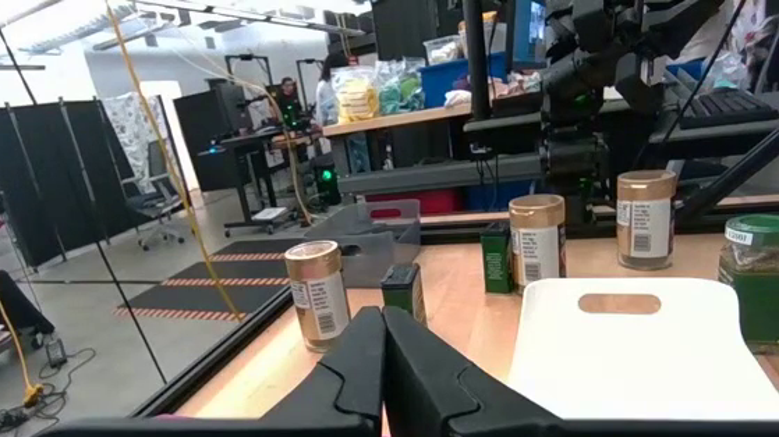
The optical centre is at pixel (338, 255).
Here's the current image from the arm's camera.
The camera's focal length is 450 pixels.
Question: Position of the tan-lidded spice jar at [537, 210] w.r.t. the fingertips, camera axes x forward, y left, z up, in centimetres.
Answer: [37.7, -20.5, 6.7]

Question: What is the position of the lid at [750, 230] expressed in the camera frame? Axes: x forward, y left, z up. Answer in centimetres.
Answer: [33.9, -31.3, 1.9]

